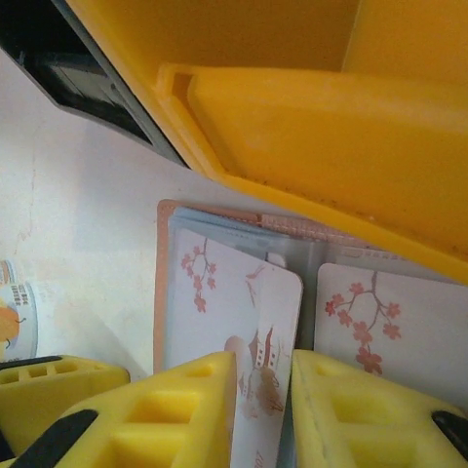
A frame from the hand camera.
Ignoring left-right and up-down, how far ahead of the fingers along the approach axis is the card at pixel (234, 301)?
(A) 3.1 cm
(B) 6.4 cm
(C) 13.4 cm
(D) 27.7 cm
A

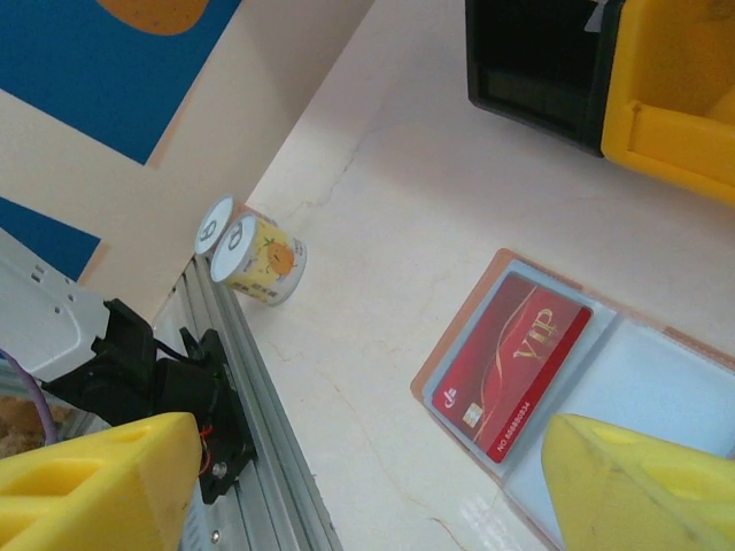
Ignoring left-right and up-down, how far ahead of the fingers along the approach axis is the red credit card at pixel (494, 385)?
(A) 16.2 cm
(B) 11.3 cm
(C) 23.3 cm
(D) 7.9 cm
B

